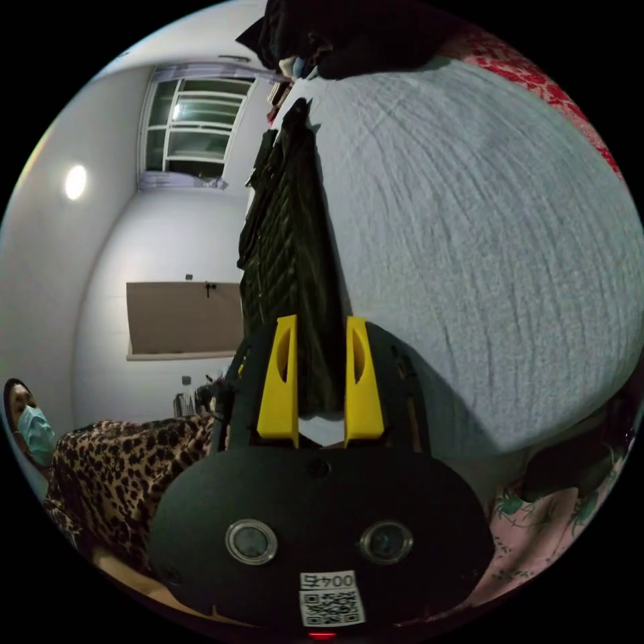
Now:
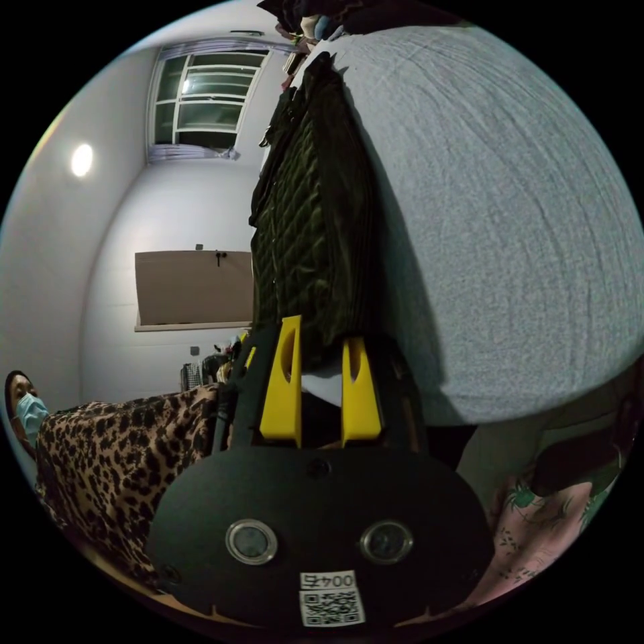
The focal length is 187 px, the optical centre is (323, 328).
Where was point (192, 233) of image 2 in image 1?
[182, 262]
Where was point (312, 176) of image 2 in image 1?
[289, 250]
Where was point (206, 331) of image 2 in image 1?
[198, 360]
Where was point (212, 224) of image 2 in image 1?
[201, 254]
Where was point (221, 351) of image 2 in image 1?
[213, 381]
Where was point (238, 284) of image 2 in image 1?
[228, 315]
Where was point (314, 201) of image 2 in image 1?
[291, 276]
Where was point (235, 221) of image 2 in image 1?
[224, 251]
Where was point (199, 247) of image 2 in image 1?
[189, 277]
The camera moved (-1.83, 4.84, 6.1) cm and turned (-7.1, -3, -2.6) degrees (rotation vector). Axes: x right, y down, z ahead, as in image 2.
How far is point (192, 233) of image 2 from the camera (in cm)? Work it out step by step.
Same point in image 1: (182, 262)
Lens distortion: too large to triangulate
Depth by eye ≈ 227.9 cm
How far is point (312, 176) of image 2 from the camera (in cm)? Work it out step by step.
Same point in image 1: (289, 250)
Lens distortion: too large to triangulate
Depth by eye ≈ 21.3 cm
